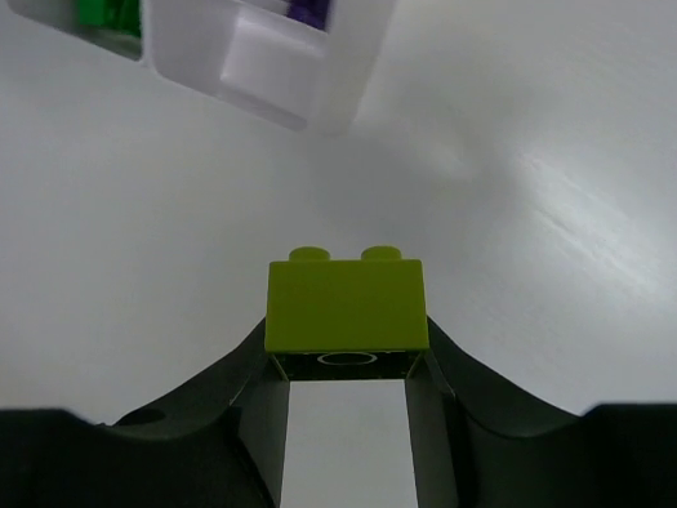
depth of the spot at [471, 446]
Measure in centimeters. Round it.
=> 7 cm
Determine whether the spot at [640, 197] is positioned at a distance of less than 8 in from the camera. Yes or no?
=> no
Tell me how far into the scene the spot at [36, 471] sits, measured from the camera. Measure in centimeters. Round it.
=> 3 cm
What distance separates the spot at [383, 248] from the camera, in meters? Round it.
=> 0.12 m
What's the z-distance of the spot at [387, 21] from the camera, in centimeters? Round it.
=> 28 cm
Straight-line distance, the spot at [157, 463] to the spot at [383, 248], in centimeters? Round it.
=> 8 cm
